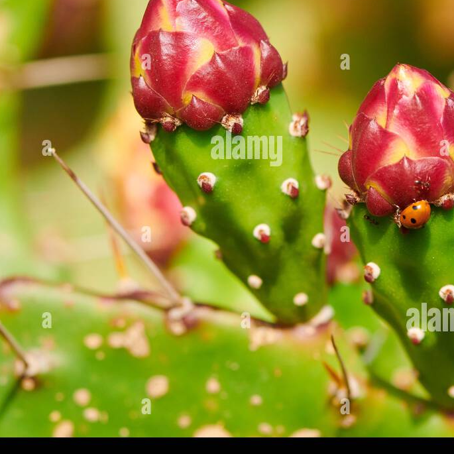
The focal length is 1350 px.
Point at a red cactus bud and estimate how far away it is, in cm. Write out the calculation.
Position in the image: (199, 58)
Edges: (139, 28), (268, 95)
Span in pixels = √((268 - 139)² + (95 - 28)²) = 145 px
Real span ≈ 2.3 cm
Distance from the camera = focal length · real span / span in pixels = 1350 · 2.3 / 145 = 21.4 cm
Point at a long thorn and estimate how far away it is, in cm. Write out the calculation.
Position in the image: (120, 232)
Edges: (52, 151), (179, 301)
Span in pixels = √((179 - 52)² + (301 - 151)²) = 197 px
Real span ≈ 3.5 cm
Distance from the camera = focal length · real span / span in pixels = 1350 · 3.5 / 197 = 24.0 cm
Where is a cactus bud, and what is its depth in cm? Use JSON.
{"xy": [450, 243], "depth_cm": 21.3}
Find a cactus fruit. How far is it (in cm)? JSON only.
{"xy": [232, 143], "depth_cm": 21.7}
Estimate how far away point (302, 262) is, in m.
0.234
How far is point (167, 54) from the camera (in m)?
0.212
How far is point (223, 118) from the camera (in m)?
0.216
